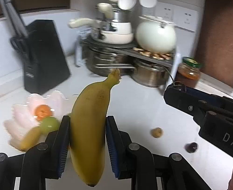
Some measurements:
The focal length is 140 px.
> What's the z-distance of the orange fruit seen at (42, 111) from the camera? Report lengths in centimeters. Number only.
30.4
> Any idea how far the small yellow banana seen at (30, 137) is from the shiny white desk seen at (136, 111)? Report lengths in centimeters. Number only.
30.1
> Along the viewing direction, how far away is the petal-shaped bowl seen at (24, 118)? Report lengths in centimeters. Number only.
28.4
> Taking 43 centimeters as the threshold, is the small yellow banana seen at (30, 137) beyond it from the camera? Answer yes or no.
no
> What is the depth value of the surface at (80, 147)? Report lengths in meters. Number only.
0.098
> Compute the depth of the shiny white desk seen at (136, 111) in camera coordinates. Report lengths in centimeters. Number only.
43.2
